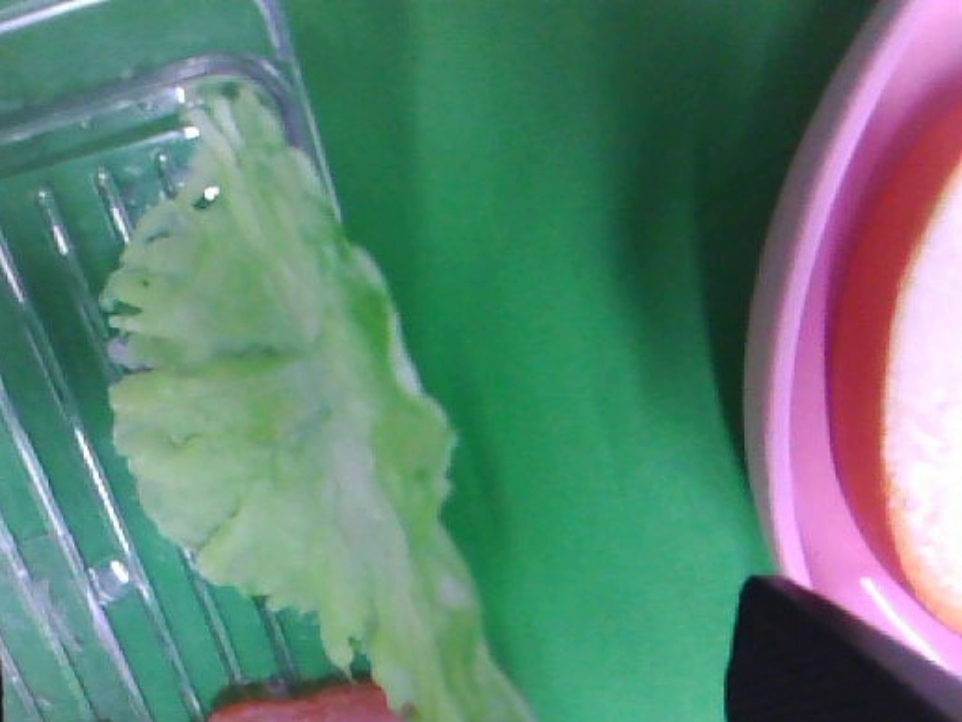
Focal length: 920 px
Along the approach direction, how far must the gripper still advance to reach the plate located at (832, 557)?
1.9 in
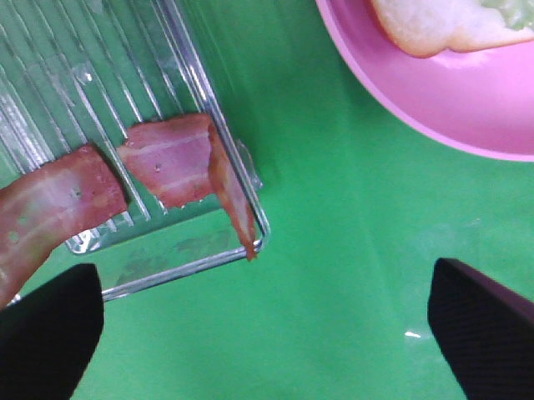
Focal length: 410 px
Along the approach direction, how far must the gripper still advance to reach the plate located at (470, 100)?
3.8 in
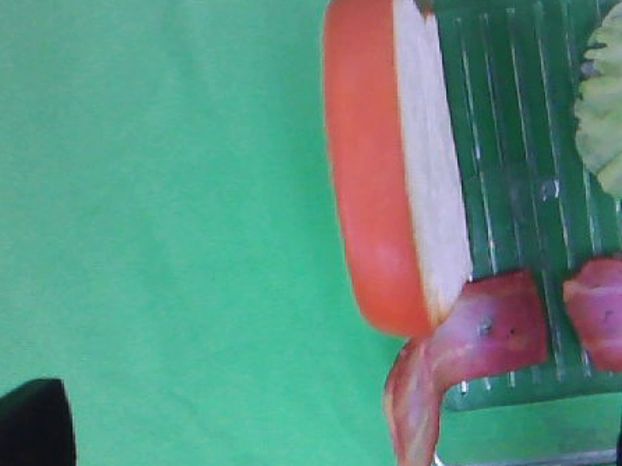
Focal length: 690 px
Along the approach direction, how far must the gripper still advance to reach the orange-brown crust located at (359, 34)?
2.9 in
